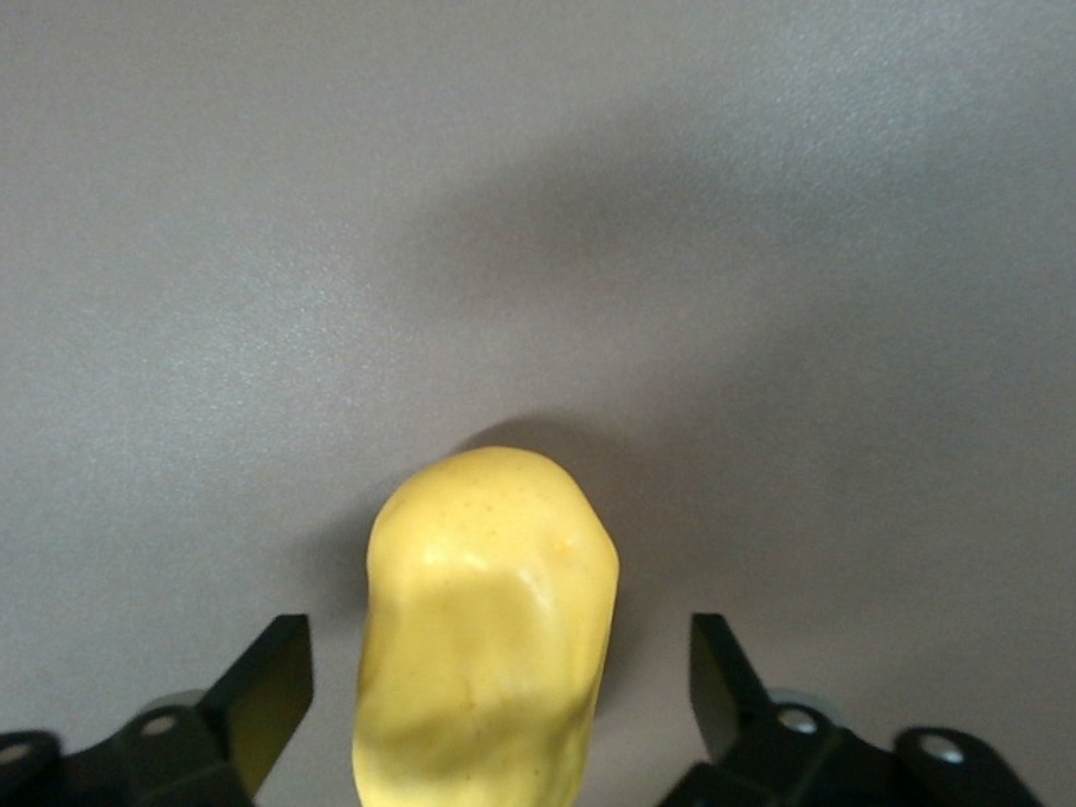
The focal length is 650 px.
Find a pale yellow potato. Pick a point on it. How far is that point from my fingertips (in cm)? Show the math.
Where the fingertips would meet: pixel (502, 657), depth ≈ 16.4 cm
Pale yellow potato: pixel (491, 559), depth ≈ 13.1 cm
Forward = object depth − fingertip depth = 13.1 − 16.4 = -3.3 cm
Right of the fingertips ≈ 0.0 cm
Down from the fingertips ≈ -3.2 cm
Distance = √(forward² + right² + down²) = √((-3.3)² + 0.0² + (-3.2)²) = 4.6 cm
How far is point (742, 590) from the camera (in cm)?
17.2
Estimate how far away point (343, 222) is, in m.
0.157
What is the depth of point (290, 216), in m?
0.157
